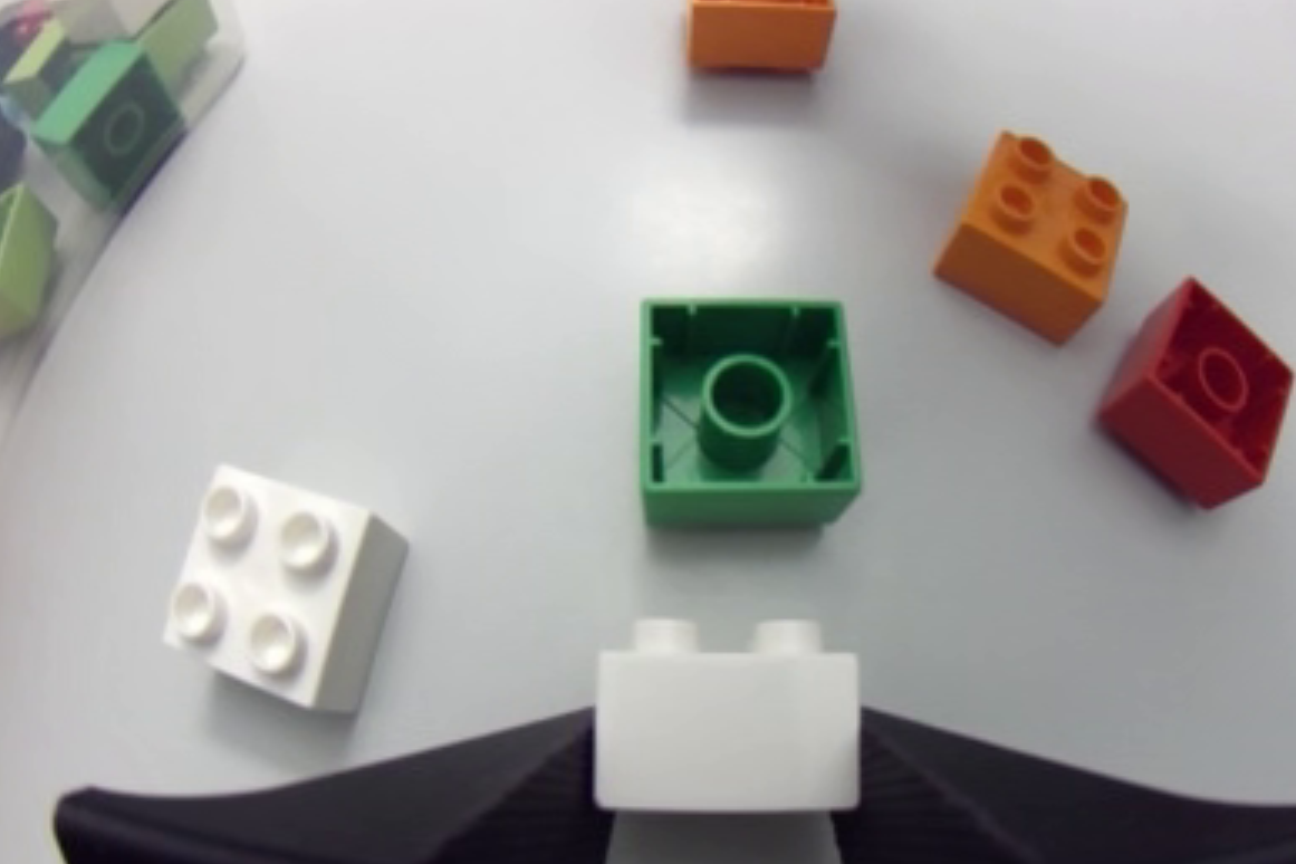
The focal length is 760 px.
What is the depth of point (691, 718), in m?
0.090
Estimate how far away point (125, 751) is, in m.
0.108
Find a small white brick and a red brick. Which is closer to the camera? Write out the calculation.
Small white brick: at (728, 718), depth ≈ 9.0 cm
Red brick: at (1190, 390), depth ≈ 12.4 cm
Depths: 9.0 < 12.4
Closer: small white brick
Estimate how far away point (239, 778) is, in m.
0.110
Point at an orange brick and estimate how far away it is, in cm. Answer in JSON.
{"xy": [1036, 232], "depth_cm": 12.9}
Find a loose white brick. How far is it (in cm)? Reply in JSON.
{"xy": [286, 587], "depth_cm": 10.1}
